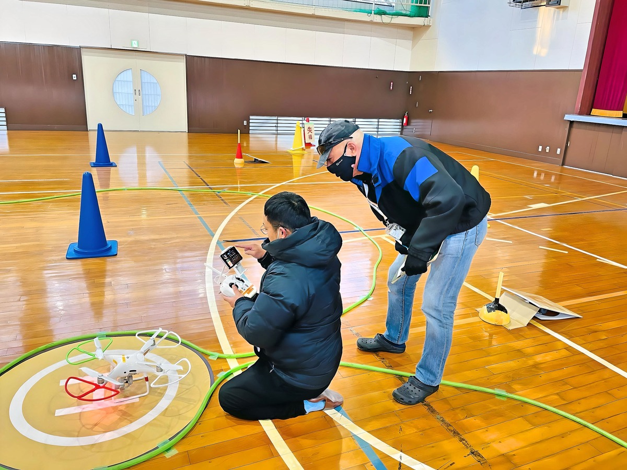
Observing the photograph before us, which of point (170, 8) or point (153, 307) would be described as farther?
point (170, 8)

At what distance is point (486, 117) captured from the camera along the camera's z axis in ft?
46.3

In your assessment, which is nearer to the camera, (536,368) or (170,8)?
(536,368)

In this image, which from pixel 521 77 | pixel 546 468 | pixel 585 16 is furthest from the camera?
pixel 521 77

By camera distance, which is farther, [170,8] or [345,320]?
[170,8]

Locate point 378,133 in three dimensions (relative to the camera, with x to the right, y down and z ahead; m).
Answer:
(2.52, -3.95, 17.66)

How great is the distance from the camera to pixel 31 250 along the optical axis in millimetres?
4492

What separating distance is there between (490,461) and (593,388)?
109cm

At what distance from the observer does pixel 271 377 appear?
2.27 m

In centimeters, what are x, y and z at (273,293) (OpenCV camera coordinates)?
(-18, 26, 201)

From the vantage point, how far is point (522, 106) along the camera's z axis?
42.1 ft

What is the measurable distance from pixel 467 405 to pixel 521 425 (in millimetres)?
287

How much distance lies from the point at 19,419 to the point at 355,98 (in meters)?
16.4

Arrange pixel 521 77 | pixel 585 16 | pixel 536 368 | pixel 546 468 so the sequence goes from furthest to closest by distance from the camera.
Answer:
pixel 521 77 > pixel 585 16 > pixel 536 368 > pixel 546 468

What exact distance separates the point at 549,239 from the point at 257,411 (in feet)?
15.8

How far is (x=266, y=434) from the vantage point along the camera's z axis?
228 centimetres

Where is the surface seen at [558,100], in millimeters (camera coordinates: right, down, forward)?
(6345, -3480, 11703)

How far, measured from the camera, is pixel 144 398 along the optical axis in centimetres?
246

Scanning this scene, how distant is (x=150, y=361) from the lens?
273 cm

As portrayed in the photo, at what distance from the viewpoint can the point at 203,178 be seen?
27.0 ft

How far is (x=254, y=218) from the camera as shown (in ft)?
19.5

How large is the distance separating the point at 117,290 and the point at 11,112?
12.9m

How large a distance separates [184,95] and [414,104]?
8571 mm
